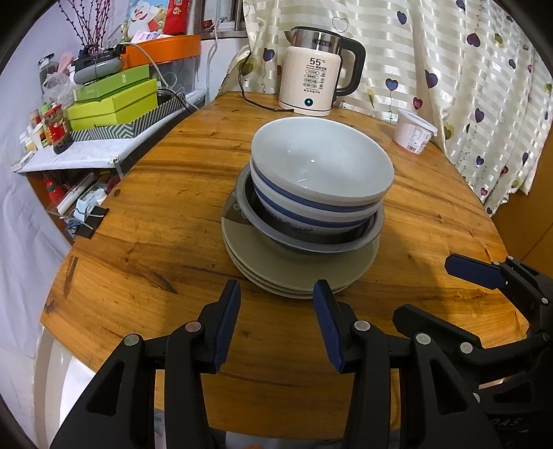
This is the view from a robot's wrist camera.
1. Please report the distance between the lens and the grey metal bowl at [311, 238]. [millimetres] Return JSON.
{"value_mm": 146}
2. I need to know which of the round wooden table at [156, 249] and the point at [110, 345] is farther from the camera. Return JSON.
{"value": "round wooden table at [156, 249]"}
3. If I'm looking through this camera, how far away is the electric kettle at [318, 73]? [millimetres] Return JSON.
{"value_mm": 385}
